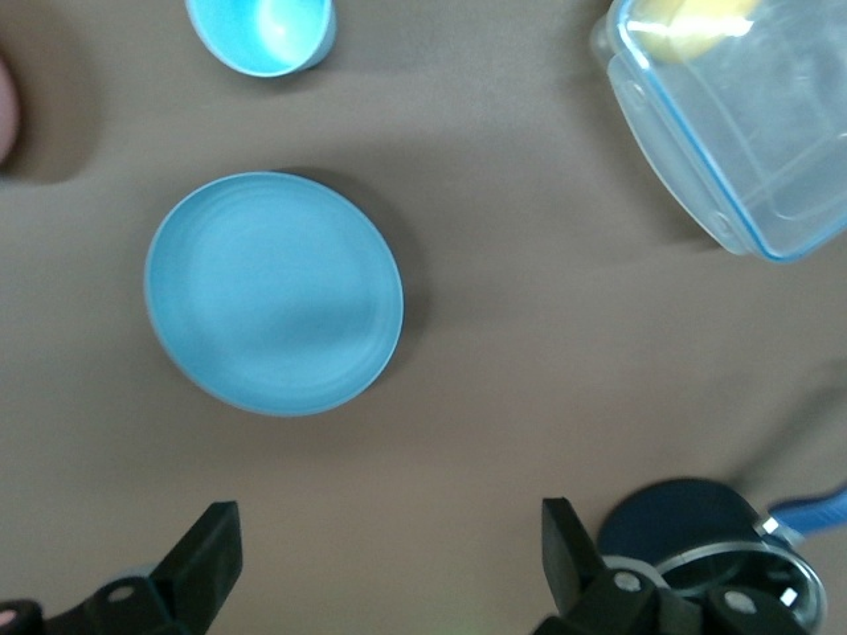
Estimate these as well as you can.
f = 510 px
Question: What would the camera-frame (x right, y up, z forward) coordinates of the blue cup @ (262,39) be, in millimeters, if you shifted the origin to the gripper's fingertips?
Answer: (-99, 247, 175)

